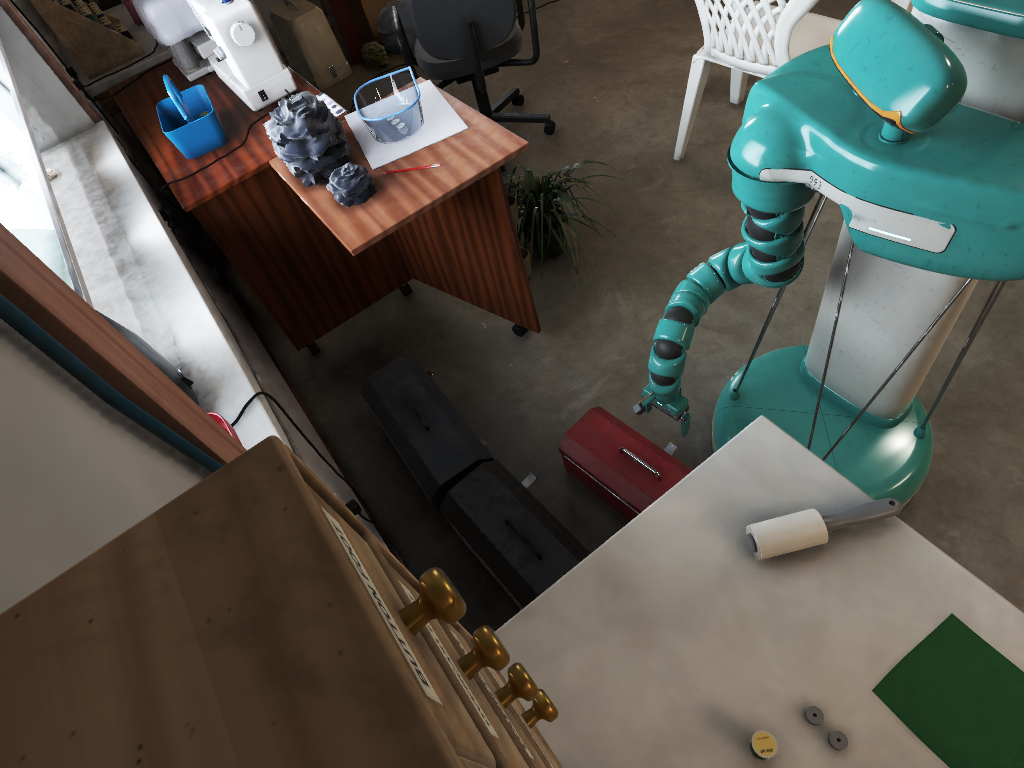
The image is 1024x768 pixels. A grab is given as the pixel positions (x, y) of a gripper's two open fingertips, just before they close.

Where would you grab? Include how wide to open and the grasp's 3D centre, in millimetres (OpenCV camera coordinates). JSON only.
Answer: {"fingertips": [[797, 505], [825, 556]], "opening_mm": 84, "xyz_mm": [446, 218, 918]}

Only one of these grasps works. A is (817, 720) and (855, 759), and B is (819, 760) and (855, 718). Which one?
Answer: B

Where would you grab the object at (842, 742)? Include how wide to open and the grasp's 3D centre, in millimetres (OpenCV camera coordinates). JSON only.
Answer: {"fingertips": [[813, 734], [863, 747]], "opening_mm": 57, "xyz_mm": [412, 451, 778]}

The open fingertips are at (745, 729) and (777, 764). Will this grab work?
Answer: Yes

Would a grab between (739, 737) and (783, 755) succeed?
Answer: Yes

